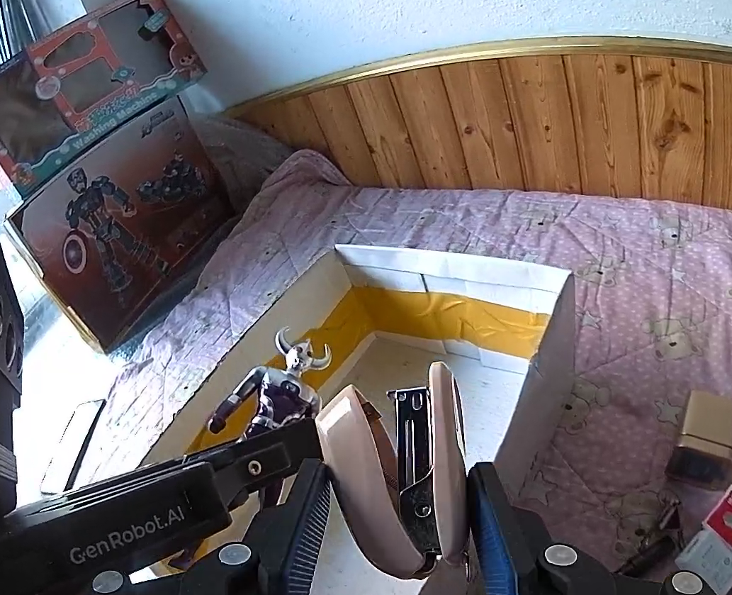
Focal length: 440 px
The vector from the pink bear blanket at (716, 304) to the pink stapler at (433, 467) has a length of 0.415 m.
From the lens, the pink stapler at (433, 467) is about 0.103 m away.
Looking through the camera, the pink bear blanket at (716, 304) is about 0.339 m away.
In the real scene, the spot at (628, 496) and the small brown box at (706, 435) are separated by 0.073 m, point to point.
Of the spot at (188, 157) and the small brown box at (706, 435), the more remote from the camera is the spot at (188, 157).
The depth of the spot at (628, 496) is 0.245 m.
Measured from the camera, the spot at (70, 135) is 0.636 m away.
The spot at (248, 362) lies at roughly 0.345 m from the camera.
